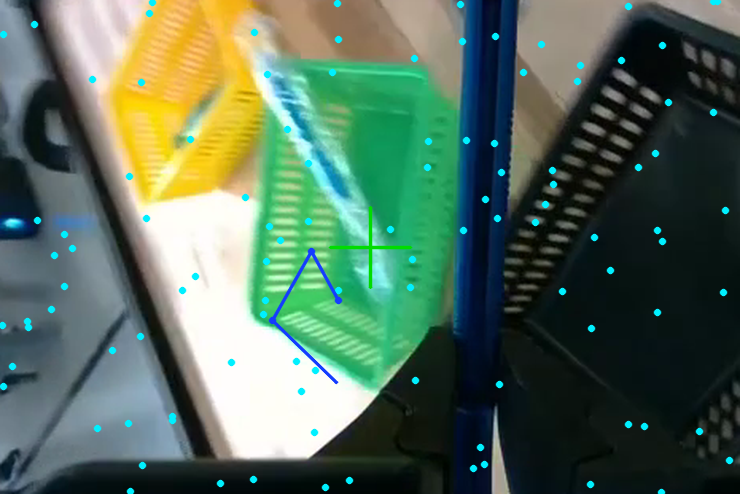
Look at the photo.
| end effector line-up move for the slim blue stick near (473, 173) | 3 mm to the left, then 41 mm up |
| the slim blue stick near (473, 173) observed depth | 92 mm |
